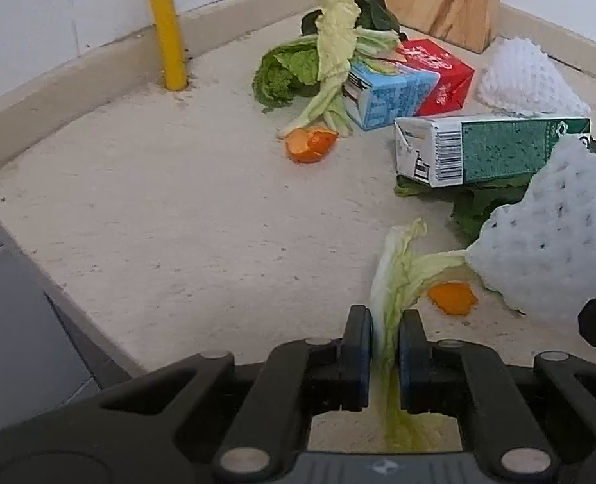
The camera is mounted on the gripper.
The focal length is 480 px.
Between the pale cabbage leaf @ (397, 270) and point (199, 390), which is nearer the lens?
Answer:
Point (199, 390) is nearer.
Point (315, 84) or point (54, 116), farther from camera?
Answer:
Point (315, 84), I'd say.
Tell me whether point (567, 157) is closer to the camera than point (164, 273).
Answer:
yes
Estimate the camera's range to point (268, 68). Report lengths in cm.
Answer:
Maybe 36.0 centimetres.
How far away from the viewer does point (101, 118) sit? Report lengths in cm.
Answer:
33.8 centimetres.
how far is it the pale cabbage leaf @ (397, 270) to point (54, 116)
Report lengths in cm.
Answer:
I'd say 28.4 centimetres.
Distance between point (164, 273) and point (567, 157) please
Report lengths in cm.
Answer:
It's about 20.1 centimetres.
